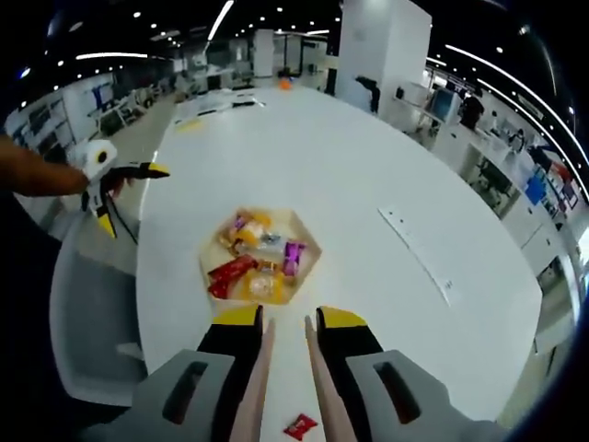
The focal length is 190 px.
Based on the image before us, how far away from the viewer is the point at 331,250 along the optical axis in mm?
376

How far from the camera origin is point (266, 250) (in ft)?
1.13

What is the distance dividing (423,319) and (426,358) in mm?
81

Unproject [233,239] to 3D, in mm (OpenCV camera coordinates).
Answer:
(-110, 33, 358)

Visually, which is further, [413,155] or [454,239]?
[413,155]

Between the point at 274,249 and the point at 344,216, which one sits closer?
the point at 274,249

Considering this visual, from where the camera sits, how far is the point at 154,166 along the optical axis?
32.2 cm

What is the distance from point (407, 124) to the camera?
2.39 m

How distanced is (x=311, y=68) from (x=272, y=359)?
6.15m

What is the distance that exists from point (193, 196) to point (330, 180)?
14.77 inches

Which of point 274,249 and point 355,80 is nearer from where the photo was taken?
point 274,249

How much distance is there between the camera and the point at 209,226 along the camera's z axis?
40.2cm

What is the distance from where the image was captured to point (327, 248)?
14.92 inches

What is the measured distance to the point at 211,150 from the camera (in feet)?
2.06

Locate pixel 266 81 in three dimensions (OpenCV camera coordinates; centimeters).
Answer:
(-71.0, -404.2, 451.6)

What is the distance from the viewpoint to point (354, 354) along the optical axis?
0.06 metres

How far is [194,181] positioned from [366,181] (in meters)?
0.50
